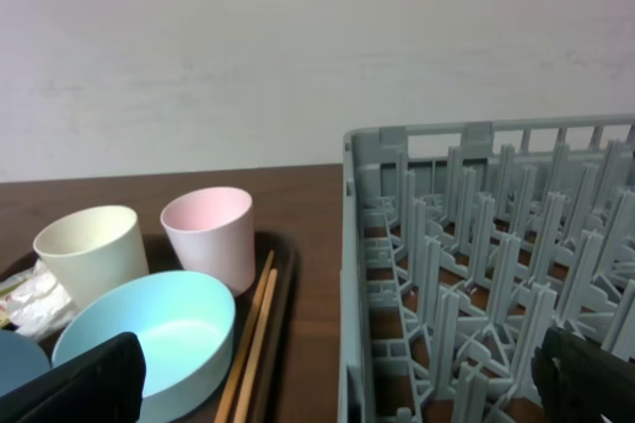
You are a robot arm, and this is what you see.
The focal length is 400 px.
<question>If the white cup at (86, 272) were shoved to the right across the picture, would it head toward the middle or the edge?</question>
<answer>the middle</answer>
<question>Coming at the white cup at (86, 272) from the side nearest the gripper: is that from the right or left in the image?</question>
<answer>right</answer>
